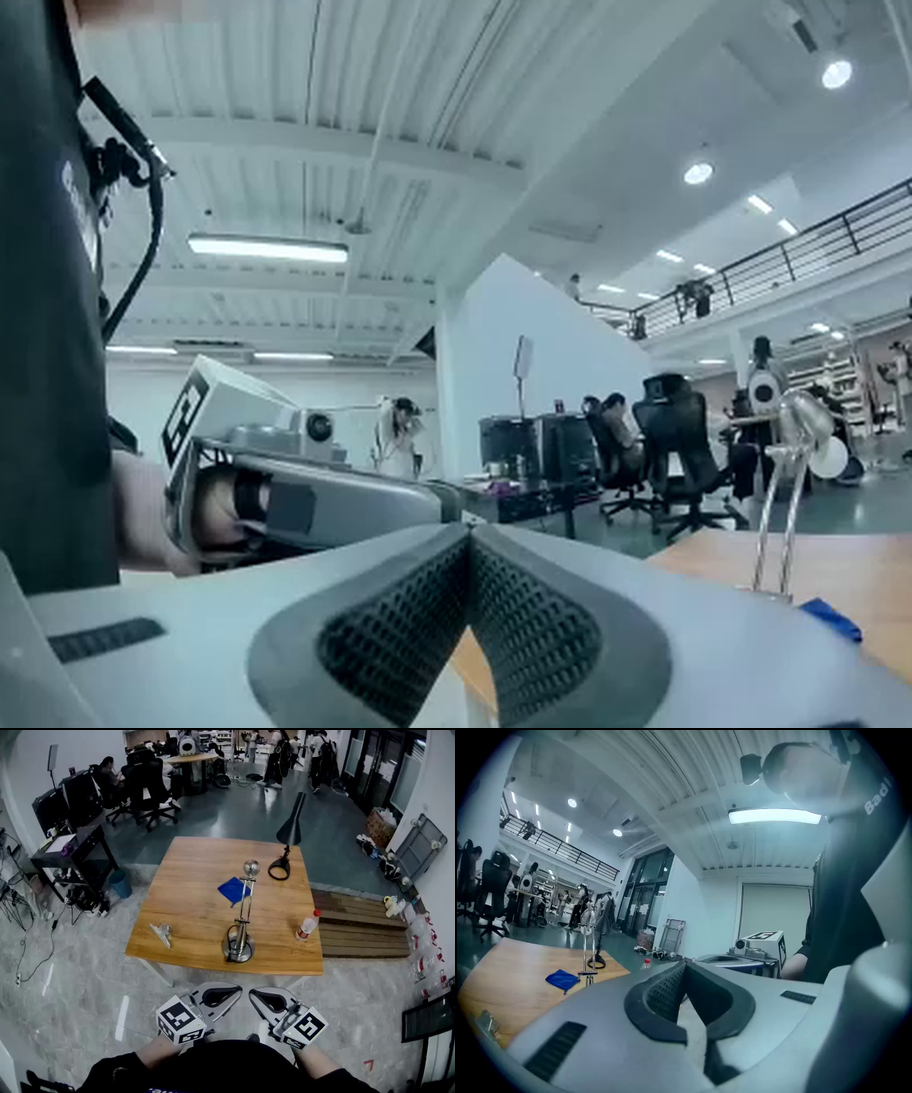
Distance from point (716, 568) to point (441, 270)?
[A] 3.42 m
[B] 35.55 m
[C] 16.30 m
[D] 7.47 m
A
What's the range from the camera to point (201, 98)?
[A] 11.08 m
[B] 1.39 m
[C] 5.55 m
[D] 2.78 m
B
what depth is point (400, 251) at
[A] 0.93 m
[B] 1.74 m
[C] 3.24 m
C
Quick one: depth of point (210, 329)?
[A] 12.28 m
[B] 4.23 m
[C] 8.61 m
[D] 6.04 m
B
